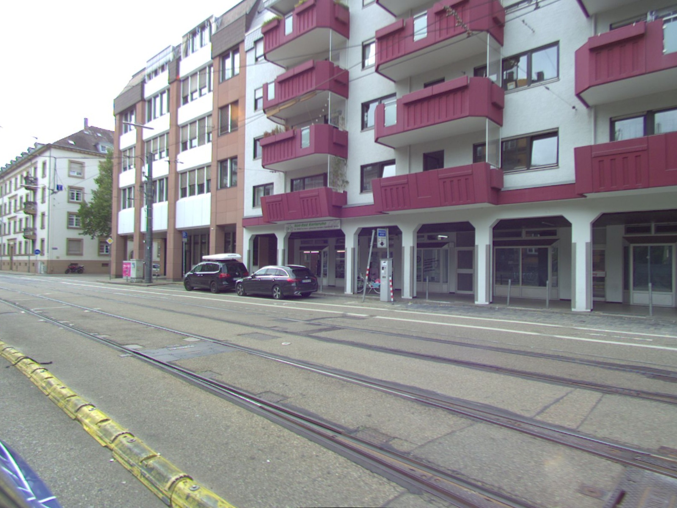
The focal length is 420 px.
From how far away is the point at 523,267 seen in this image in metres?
17.6

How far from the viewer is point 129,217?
36516 millimetres

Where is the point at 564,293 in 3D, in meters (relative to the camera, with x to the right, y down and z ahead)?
(9.08, 1.53, 16.75)

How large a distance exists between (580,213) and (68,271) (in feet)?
186

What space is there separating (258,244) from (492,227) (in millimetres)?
19225

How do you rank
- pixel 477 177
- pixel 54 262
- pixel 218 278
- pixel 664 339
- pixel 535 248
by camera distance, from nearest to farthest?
pixel 664 339 < pixel 477 177 < pixel 535 248 < pixel 218 278 < pixel 54 262

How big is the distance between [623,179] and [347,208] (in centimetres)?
1057

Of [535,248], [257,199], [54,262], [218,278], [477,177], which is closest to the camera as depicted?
[477,177]

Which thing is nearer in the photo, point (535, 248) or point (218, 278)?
point (535, 248)

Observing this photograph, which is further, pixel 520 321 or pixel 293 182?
pixel 293 182

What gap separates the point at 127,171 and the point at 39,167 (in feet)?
85.0

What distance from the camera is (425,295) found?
18.9m

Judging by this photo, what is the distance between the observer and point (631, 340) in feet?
26.4

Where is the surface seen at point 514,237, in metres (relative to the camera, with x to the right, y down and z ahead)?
(7.66, -0.68, 18.14)

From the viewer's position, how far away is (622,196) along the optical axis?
478 inches

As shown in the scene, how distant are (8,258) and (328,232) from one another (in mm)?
66844

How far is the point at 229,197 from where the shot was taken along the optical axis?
2620 cm

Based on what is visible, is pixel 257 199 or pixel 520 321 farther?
pixel 257 199

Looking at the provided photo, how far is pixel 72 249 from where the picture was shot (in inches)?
2103

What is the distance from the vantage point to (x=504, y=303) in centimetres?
1477

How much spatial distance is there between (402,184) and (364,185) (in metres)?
4.35

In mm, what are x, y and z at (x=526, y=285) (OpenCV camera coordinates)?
(7871, 1297, 17469)

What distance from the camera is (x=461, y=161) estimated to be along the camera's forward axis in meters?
15.6
